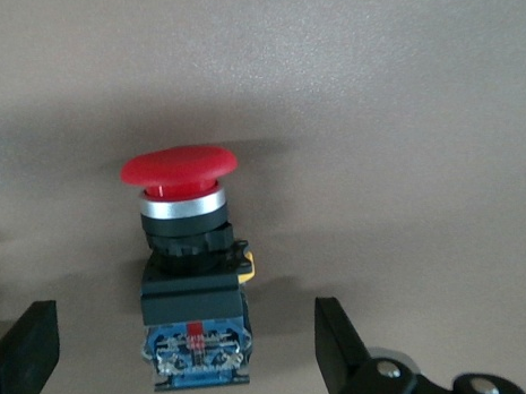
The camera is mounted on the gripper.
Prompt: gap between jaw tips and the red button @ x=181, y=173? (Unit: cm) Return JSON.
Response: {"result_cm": 5.4}

